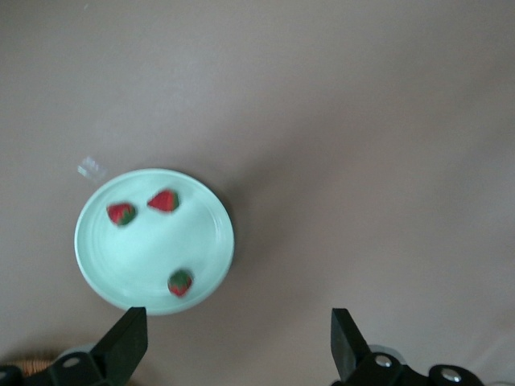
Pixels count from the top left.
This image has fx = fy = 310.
(1) how wide is the berry, more than 0.01 meters? (Y/N)
Solution: Y
(2) What is the direct line distance between the berry at (121, 212) and the plate at (149, 250), in m? Leave out the unit.
Solution: 0.061
(3) camera to the berry distance pls
(Unit: m) Leave out the unit.
Solution: 0.389
